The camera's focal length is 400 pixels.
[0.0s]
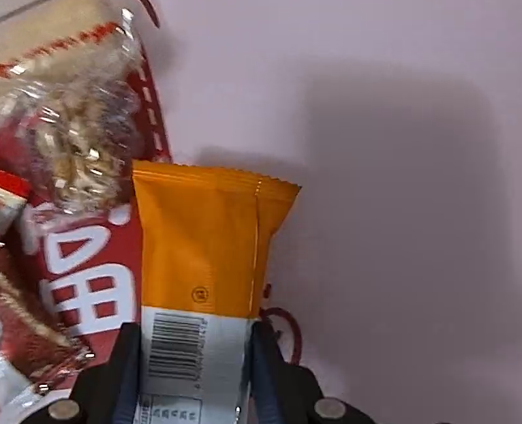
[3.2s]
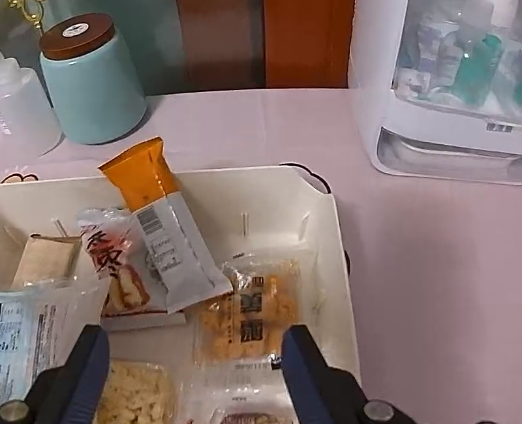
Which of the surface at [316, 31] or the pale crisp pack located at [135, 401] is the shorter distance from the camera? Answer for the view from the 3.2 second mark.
pale crisp pack located at [135, 401]
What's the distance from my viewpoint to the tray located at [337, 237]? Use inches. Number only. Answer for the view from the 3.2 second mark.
10.8
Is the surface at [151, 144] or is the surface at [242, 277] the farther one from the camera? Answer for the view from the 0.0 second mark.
surface at [151, 144]
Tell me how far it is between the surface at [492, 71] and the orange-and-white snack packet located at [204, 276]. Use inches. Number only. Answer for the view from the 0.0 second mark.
7.6
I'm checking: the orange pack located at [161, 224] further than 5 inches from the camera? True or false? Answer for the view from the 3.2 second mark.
True.
